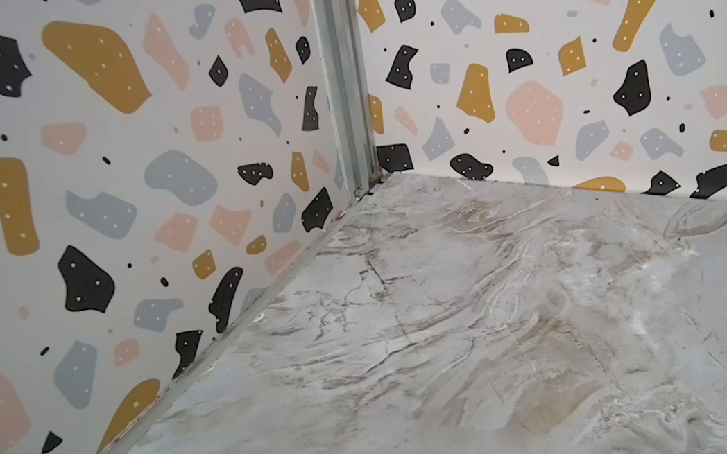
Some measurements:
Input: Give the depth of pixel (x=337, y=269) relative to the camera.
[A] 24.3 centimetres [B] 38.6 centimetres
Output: [B]
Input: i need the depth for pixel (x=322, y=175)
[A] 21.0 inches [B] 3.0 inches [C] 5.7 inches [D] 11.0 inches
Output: [A]
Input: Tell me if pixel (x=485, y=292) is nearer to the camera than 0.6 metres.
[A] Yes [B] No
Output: [A]
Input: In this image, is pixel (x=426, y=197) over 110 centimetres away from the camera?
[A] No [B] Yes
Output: [A]
